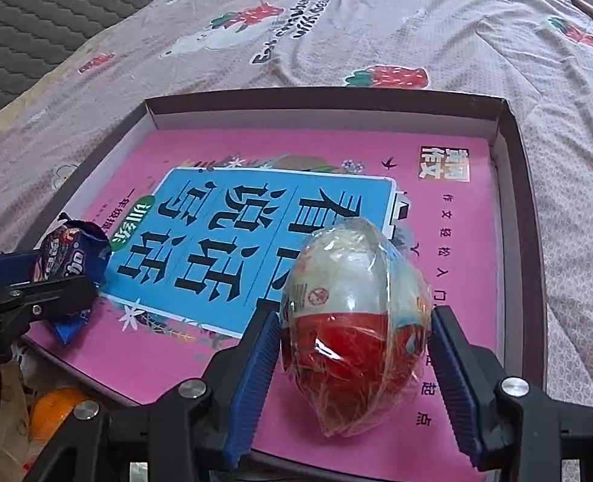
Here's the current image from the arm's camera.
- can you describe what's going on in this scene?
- a gripper with black and blue fingers is reaching around a red and white egg-shaped item in plastic wrap. it's over a shallow dark-rimmed box with a pink printed book cover in it, sitting on fabric with a strawberry print. a small dark blue packet and something orange show at the left.
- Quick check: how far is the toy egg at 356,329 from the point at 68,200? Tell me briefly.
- Straight line: 25.1 cm.
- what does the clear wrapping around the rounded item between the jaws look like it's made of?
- it looks like thin, crinkly see-through plastic.
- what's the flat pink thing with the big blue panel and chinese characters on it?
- it looks like the cover of a chinese writing practice book for kids.
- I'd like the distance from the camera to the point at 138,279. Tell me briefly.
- 20.6 cm from the camera.
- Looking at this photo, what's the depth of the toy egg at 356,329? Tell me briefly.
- Around 10.0 cm.
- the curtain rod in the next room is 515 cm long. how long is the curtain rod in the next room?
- 515 cm
